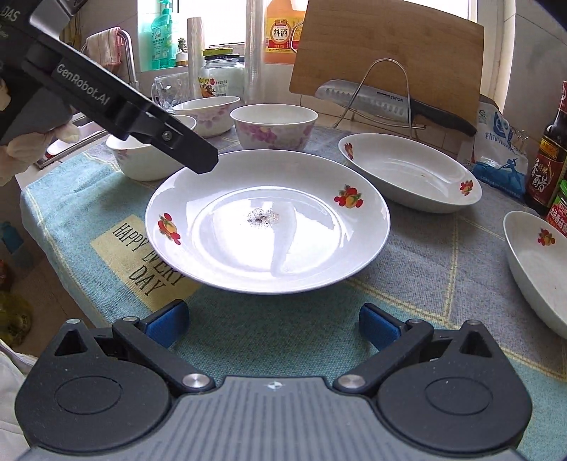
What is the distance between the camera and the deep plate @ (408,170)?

Approx. 12.2 inches

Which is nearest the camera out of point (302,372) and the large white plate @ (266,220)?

Point (302,372)

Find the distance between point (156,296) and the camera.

Approx. 6.4 inches

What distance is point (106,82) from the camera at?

Approx. 2.9 inches

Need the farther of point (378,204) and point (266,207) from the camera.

Point (266,207)

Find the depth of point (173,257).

Approx. 6.0 inches

